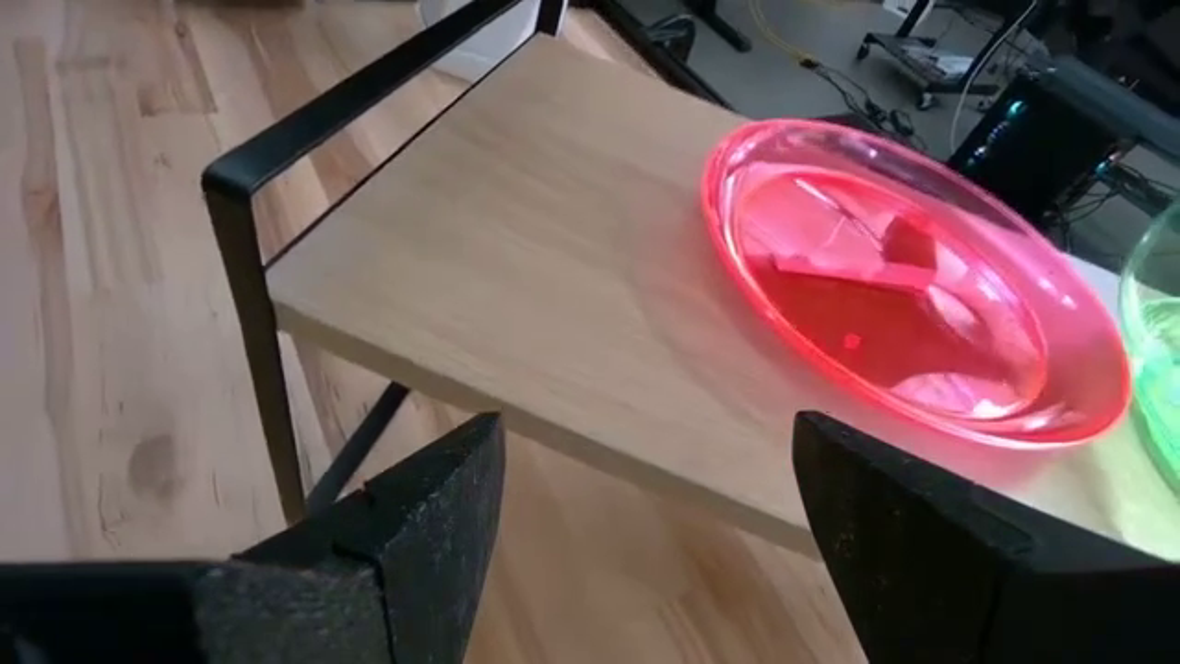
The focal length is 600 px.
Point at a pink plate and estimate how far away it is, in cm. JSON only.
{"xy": [898, 275], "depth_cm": 21.4}
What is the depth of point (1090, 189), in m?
2.500
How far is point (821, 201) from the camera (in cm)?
23.4
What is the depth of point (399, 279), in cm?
16.0
